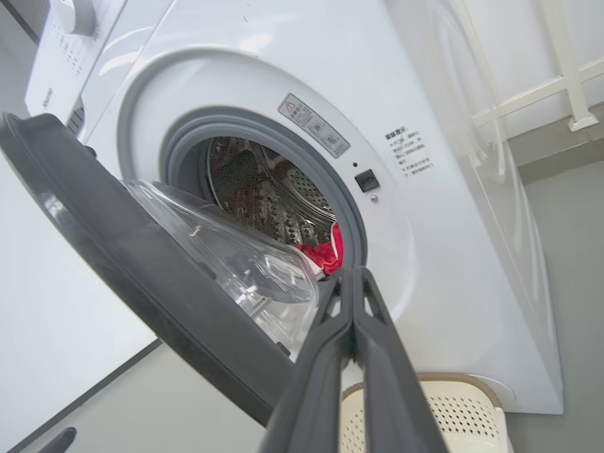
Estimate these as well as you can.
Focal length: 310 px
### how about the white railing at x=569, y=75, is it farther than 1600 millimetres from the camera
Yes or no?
No

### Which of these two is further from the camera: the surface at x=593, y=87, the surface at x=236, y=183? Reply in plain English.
It would be the surface at x=593, y=87.

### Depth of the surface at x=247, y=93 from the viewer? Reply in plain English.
Around 348 millimetres.

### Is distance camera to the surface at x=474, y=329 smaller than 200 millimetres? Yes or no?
No

